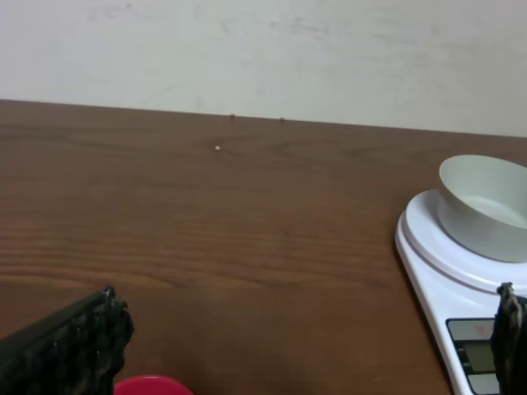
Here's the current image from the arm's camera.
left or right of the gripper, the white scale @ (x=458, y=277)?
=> right
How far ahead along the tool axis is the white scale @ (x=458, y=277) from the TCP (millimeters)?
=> 176
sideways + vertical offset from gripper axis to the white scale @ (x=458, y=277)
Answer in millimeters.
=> right 115; down 135
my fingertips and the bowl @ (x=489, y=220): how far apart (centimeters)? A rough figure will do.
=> 25
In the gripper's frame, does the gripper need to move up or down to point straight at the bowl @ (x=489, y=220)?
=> down
